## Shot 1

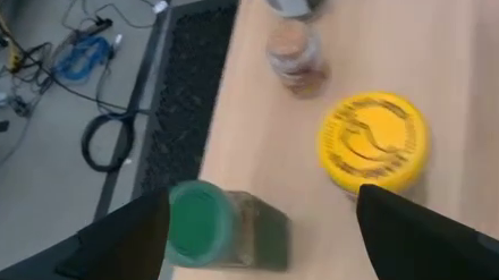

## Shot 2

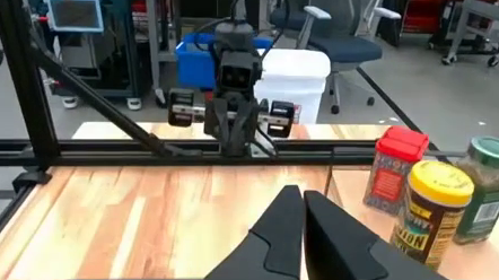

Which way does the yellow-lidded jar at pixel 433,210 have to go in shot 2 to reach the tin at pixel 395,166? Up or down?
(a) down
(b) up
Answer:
b
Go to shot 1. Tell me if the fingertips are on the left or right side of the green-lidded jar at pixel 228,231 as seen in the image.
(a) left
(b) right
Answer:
b
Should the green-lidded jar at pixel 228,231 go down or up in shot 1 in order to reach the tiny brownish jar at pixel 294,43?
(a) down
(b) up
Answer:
b
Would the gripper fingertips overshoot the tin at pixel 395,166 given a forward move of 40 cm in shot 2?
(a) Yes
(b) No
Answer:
a
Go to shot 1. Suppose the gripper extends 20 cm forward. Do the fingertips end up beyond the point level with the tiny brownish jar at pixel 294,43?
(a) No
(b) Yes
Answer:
b
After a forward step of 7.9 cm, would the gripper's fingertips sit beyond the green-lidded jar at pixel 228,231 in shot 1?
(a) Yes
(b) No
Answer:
a
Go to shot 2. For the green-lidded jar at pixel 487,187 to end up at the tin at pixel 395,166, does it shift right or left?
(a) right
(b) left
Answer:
b
